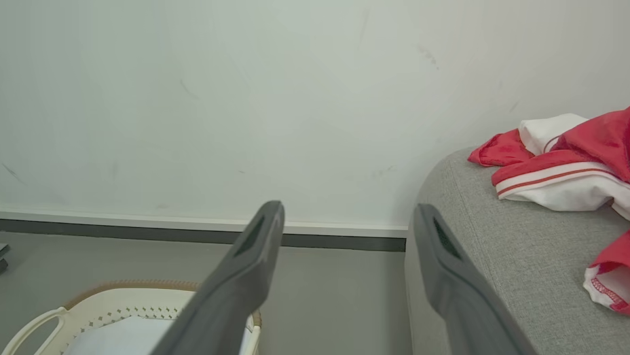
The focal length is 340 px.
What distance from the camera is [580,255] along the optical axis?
240 mm

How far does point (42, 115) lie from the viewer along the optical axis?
70.0 cm

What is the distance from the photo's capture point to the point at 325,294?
0.656 metres

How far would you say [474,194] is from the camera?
357 mm

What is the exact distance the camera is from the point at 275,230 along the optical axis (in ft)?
0.316

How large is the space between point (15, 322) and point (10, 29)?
1.765 feet

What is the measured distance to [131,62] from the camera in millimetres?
615

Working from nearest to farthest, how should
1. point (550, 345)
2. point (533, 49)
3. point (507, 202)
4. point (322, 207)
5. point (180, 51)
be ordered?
point (550, 345)
point (507, 202)
point (533, 49)
point (180, 51)
point (322, 207)

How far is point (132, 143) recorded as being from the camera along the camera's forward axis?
703mm

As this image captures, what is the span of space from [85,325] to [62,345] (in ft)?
0.129

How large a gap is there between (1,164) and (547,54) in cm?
112.8

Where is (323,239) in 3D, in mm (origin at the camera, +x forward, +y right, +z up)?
(748, 17, -141)

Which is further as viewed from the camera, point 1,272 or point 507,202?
point 1,272

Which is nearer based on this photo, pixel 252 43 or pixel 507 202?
pixel 507 202

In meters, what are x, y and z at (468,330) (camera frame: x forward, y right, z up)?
(0.064, 0.031, -0.032)

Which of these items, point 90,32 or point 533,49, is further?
point 90,32

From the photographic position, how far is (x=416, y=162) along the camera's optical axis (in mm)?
623

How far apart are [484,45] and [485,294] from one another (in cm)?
54.5

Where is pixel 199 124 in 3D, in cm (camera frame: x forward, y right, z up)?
(65.6, -22.0, 10.0)

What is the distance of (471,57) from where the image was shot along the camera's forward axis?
1.688ft

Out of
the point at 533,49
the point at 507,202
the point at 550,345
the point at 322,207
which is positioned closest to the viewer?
the point at 550,345

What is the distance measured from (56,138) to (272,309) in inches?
22.37

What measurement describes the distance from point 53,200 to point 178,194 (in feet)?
1.058
